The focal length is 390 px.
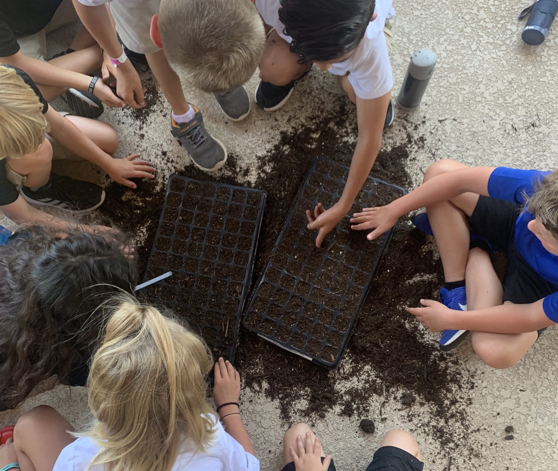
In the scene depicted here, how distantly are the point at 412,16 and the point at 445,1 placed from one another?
0.12m

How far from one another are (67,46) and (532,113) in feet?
4.87

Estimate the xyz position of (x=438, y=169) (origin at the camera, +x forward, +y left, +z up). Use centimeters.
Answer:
(103, -43, 18)

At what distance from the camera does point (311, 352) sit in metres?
1.03

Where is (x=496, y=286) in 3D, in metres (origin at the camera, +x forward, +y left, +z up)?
(0.97, -0.55, -0.13)

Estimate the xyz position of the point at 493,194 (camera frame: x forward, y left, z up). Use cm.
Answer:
(89, -49, 9)

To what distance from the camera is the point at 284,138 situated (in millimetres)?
1183

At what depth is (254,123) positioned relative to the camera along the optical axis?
1207mm

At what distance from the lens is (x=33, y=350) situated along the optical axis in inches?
30.0

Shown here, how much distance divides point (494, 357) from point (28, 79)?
1.32 m

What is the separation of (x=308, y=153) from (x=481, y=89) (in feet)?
1.86

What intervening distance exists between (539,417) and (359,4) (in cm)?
111

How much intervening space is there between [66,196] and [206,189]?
0.41 m

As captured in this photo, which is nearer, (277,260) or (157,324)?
(157,324)

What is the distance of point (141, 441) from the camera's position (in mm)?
634

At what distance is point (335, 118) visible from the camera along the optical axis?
1.18 m

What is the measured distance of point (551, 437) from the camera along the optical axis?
103 centimetres

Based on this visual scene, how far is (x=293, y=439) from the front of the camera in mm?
1009

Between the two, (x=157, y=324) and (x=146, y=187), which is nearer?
(x=157, y=324)

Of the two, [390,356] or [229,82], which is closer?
[229,82]

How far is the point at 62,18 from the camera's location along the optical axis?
3.98 ft
